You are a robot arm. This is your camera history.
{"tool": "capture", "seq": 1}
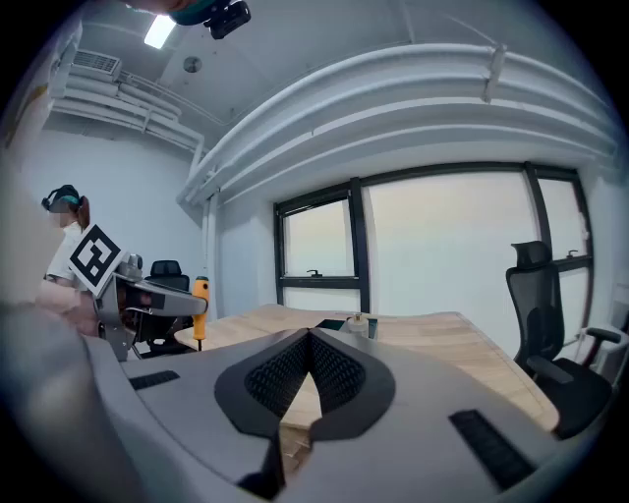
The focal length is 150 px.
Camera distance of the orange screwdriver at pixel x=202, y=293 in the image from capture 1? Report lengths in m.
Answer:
Approximately 0.19 m.
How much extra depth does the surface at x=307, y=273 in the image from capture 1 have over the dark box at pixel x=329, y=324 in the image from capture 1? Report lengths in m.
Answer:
About 0.78 m.
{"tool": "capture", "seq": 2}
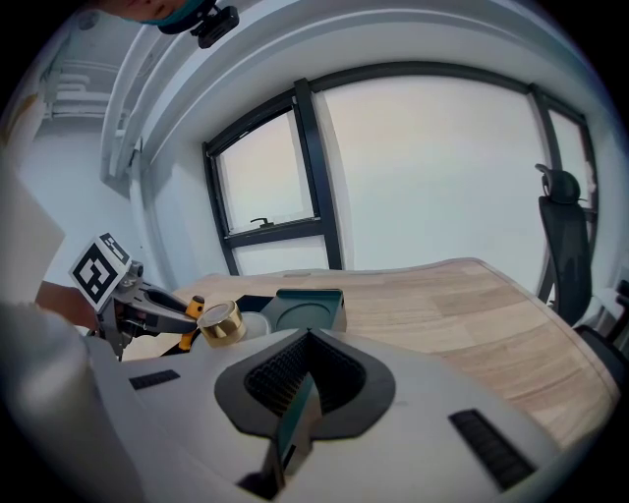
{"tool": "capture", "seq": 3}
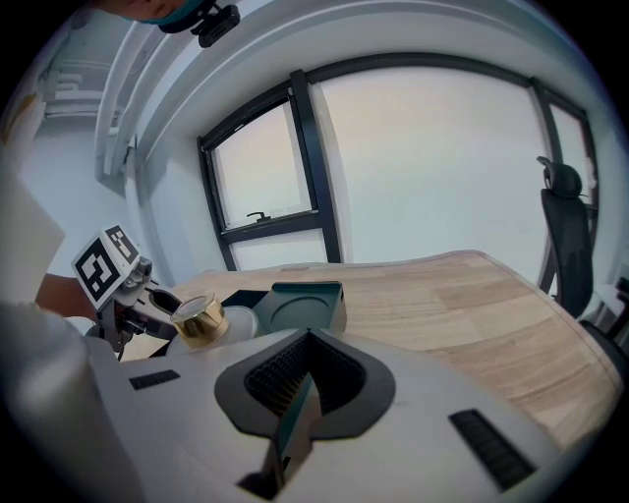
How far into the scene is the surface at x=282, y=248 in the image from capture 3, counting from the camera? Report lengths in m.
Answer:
The depth is 0.96 m.
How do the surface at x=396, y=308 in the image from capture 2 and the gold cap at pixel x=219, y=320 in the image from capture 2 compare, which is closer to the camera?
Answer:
That's the gold cap at pixel x=219, y=320 in the image from capture 2.
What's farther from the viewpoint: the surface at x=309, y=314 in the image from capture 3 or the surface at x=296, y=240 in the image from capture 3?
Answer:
That would be the surface at x=296, y=240 in the image from capture 3.
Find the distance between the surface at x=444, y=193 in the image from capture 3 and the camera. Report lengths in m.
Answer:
I'd say 0.58 m.
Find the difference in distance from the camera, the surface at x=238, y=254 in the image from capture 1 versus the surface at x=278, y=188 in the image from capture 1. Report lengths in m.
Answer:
Looks like 0.21 m.
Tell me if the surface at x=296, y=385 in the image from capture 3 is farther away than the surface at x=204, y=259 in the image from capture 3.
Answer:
no
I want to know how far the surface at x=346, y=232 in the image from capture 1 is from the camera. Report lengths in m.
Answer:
Its depth is about 1.27 m.
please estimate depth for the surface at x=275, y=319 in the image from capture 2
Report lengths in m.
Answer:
The surface at x=275, y=319 in the image from capture 2 sits about 0.22 m away.
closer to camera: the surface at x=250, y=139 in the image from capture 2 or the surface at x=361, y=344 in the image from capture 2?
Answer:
It looks like the surface at x=361, y=344 in the image from capture 2 is nearer.
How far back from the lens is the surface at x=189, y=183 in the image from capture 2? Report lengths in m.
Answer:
Somewhere near 0.83 m.
